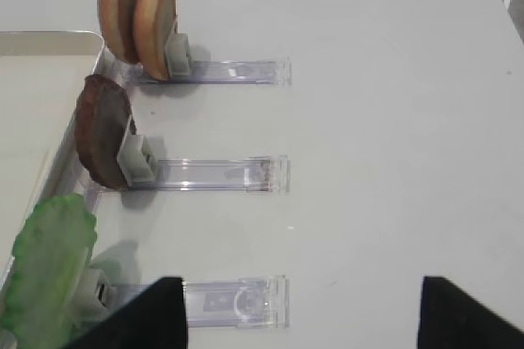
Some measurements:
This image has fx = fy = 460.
the meat patty near 101,132 side relative to gripper (left/right) ... left
the standing lettuce leaf near 47,273 horizontal side vs hand ... left
distance from camera to the standing lettuce leaf near 47,273 (millimeters) ... 271
